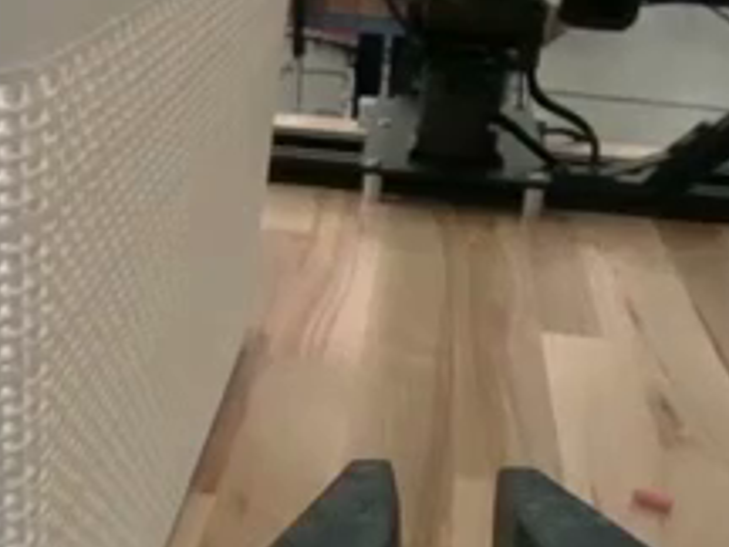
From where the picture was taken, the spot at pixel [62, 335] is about 205 mm away.
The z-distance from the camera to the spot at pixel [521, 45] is 719 mm.
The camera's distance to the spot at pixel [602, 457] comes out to 460 mm.
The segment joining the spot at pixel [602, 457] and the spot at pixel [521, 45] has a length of 343 mm.
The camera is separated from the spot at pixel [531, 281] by 639 mm.
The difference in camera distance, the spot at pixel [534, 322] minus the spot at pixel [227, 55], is 256 mm.
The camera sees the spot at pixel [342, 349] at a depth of 540 mm.
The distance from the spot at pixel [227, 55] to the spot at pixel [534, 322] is 301 mm.
